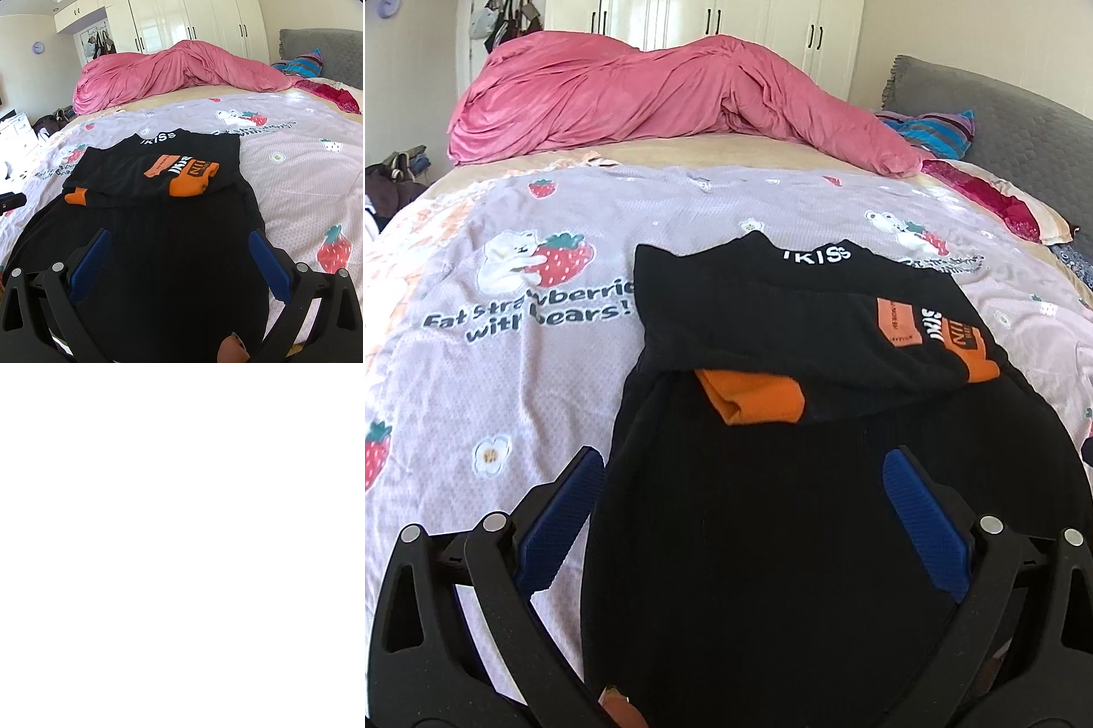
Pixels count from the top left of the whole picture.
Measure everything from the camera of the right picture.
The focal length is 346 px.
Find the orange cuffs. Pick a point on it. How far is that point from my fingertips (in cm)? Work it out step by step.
Where the fingertips would meet: at (740, 446), depth: about 13.1 cm
Orange cuffs: at (750, 394), depth: about 22.5 cm
Ahead = object depth - fingertip depth = 22.5 - 13.1 = 9.4 cm
Right of the fingertips: about 0.6 cm
Down from the fingertips: about -1.0 cm
Distance = sqrt(ahead^2 + right^2 + down^2) = sqrt(9.4^2 + 0.6^2 + (-1.0)^2) = 9.5 cm
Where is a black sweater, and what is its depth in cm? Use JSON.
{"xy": [798, 504], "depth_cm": 18.4}
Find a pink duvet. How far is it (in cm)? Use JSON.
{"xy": [658, 106], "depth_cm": 85.7}
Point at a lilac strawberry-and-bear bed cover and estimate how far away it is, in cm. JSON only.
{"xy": [490, 347], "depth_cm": 24.5}
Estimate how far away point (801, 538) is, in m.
0.17
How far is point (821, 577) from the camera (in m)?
0.15
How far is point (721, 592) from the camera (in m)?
0.14
